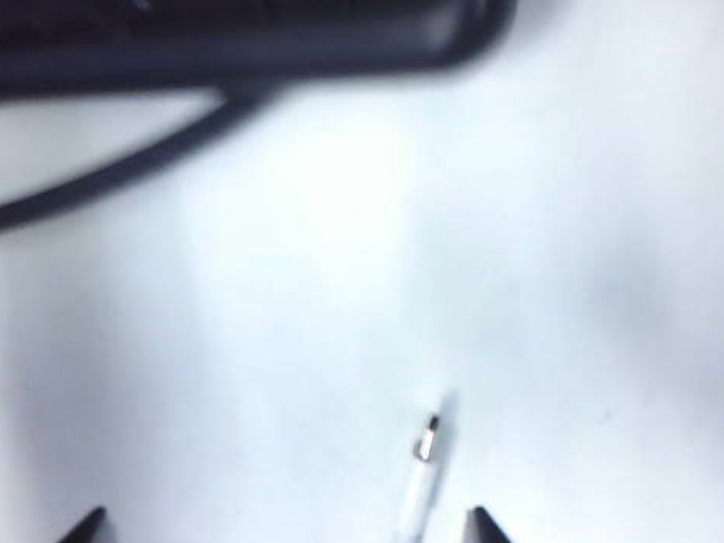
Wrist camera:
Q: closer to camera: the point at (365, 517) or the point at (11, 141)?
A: the point at (365, 517)
